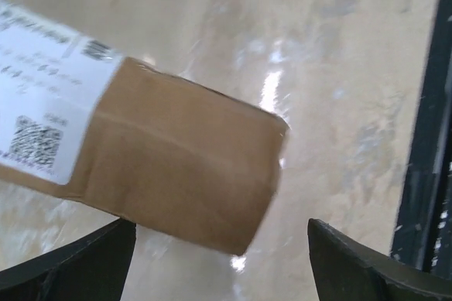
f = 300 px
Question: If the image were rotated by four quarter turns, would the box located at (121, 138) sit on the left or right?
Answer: left

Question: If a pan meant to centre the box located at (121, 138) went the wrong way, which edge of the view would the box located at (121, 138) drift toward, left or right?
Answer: left

